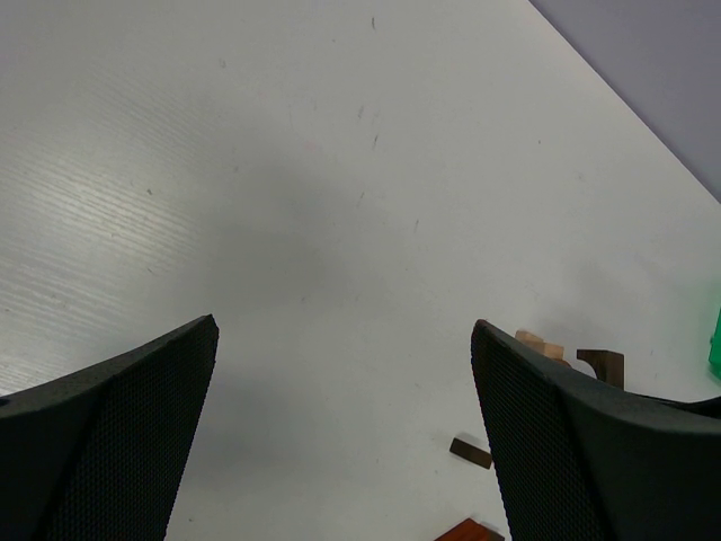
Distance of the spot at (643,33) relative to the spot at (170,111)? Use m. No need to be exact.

0.54 metres

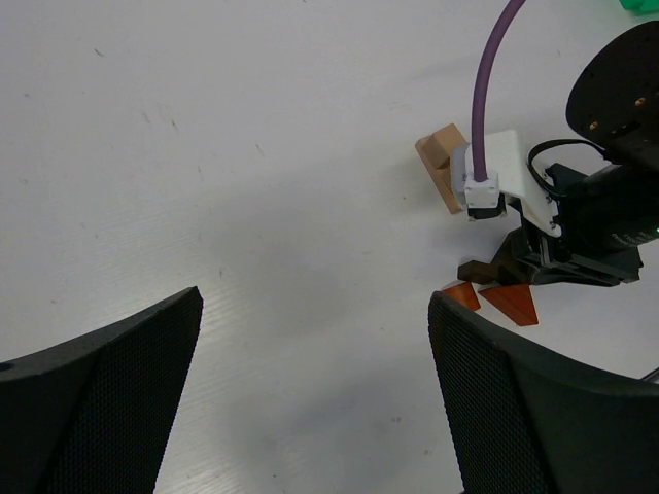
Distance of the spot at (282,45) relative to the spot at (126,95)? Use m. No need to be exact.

0.18 metres

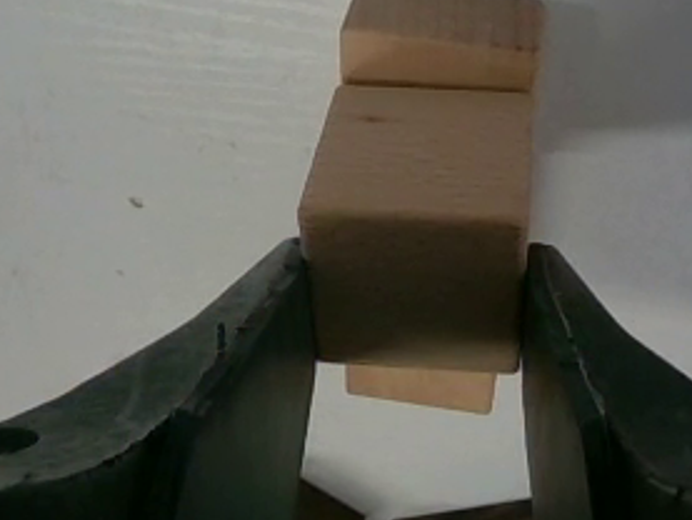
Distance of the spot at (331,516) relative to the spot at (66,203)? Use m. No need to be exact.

0.11 metres

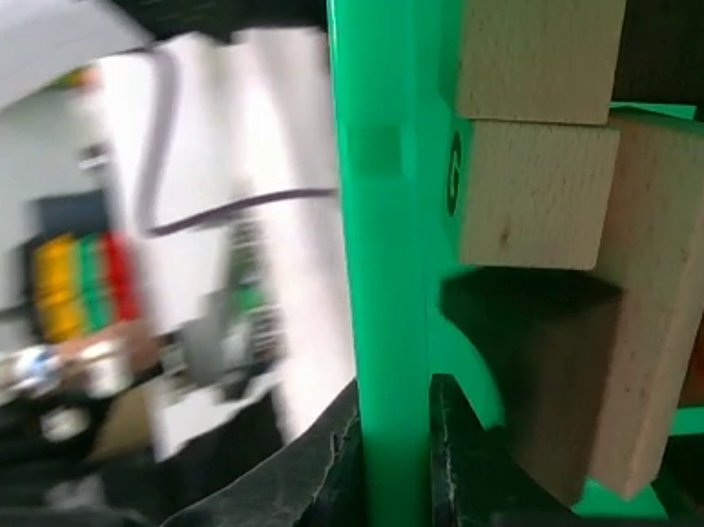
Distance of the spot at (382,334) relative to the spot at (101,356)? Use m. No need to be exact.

1.17 metres

